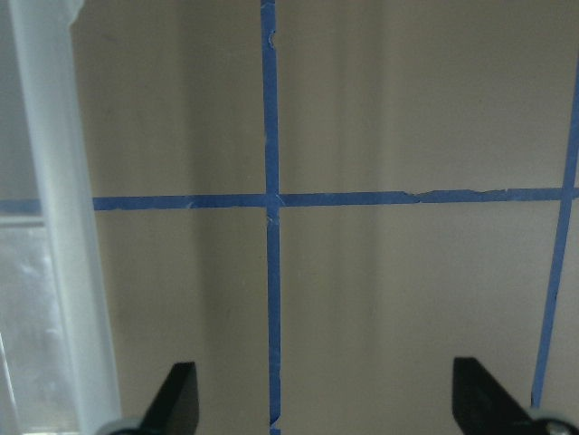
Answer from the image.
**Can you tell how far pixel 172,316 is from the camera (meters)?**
0.336

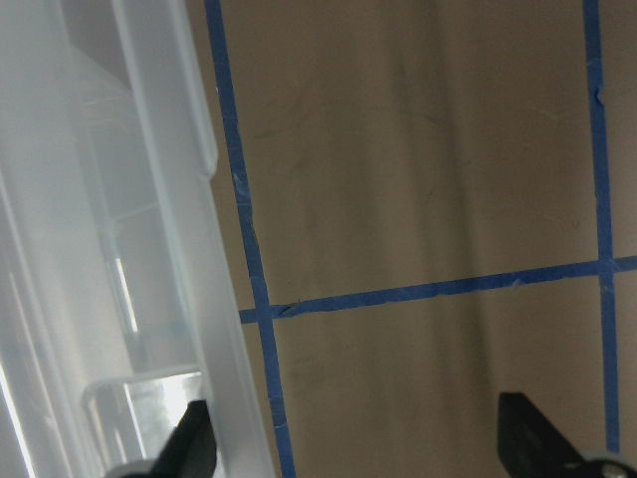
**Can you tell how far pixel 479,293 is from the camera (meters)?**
0.318

